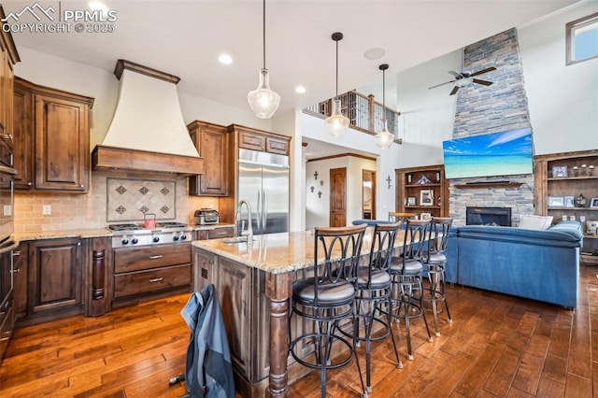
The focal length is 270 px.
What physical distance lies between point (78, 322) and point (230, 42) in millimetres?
3313

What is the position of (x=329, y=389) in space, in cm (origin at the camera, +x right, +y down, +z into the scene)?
(20, 126, 178)

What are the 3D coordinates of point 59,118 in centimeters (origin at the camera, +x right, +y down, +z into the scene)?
(-262, -88, 294)

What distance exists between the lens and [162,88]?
3621 millimetres

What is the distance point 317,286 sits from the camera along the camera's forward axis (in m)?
1.61

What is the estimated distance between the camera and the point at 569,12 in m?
5.83

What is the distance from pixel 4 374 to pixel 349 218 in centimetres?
745

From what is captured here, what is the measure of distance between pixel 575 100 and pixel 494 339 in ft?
20.3

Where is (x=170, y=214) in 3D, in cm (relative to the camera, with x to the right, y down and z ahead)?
(-194, 23, 407)

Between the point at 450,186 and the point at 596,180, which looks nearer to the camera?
the point at 596,180

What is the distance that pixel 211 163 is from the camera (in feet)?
13.7

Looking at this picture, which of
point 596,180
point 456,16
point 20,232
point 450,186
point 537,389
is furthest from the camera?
point 450,186

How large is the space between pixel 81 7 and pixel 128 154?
4.69 feet

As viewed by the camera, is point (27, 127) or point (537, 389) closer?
point (537, 389)

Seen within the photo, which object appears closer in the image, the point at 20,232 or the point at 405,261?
the point at 405,261

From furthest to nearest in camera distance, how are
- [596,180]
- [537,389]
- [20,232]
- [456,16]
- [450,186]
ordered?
[450,186] > [596,180] > [20,232] > [456,16] > [537,389]

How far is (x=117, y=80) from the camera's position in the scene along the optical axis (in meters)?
3.61

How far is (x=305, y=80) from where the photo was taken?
12.5 feet

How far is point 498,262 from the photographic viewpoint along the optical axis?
347cm

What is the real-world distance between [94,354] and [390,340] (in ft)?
8.16

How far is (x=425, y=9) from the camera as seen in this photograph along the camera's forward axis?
93.0 inches

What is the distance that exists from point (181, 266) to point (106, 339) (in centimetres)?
117

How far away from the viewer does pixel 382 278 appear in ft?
6.70
